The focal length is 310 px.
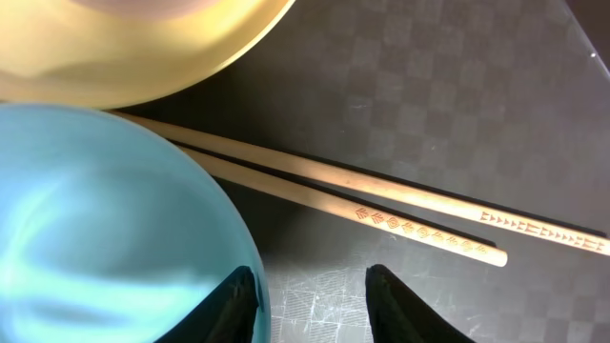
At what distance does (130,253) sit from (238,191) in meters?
0.049

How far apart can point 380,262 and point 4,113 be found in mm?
144

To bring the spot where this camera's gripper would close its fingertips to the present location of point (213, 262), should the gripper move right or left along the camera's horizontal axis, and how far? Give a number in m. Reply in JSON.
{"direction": "left", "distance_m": 0.036}

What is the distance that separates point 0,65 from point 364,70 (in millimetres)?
144

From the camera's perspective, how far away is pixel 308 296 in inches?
5.40

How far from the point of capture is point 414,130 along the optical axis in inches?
5.49

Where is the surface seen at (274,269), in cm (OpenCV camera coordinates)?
(-1.4, 4.3, 13.6)

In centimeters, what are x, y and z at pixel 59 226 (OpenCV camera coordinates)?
(-9.6, 2.1, 11.9)

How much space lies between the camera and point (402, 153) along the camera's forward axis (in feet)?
0.457

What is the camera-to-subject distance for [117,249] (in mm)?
121

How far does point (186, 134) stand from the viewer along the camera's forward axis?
0.424 ft

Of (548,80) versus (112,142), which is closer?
(112,142)

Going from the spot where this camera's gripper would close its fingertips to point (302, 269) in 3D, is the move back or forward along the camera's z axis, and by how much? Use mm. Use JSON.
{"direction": "forward", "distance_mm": 41}

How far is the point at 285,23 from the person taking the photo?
133 mm

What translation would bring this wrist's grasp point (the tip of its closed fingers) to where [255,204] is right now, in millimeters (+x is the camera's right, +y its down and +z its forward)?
(-21, -20, 39)

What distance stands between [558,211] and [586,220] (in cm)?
1.6

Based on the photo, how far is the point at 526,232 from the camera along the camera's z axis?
14.4 cm

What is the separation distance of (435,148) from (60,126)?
144 mm

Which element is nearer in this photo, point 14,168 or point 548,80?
point 14,168

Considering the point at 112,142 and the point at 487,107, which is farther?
the point at 487,107

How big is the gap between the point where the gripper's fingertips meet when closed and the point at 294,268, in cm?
4.2

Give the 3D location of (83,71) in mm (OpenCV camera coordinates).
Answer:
(-90, -40, 124)

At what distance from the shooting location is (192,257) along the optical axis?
122 mm

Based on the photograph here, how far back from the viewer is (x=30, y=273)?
4.62 inches
